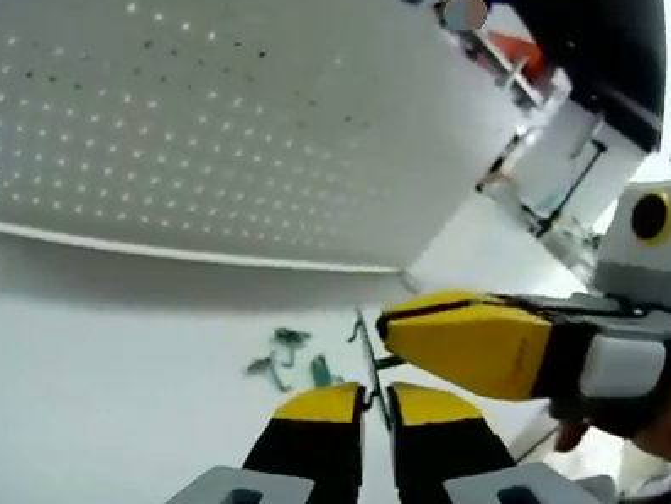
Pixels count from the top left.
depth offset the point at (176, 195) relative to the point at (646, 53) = -179 centimeters
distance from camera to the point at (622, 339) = 8 centimeters
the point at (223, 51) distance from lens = 27 centimeters
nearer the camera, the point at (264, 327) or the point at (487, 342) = the point at (487, 342)
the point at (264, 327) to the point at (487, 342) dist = 35 centimeters
